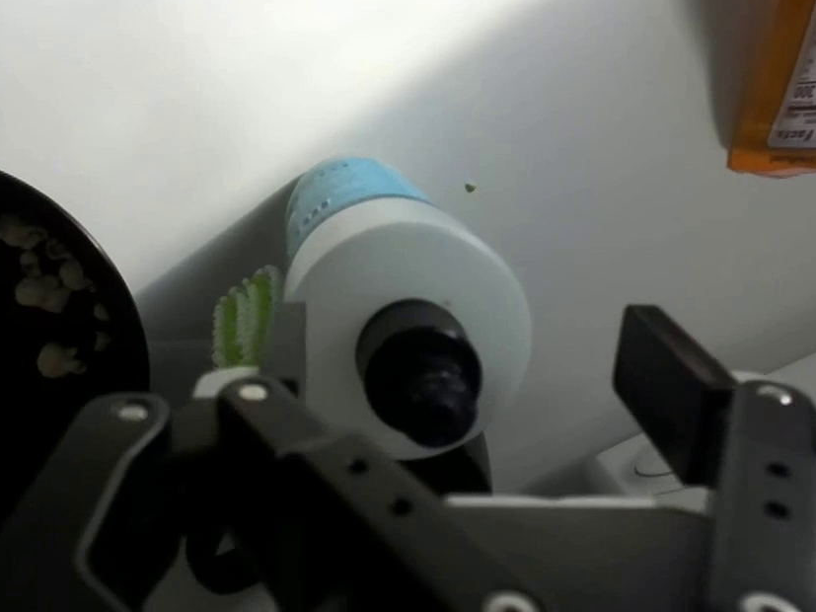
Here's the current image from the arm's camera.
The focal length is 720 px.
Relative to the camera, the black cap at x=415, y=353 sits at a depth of 152 millimetres.
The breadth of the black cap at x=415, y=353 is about 25 millimetres.
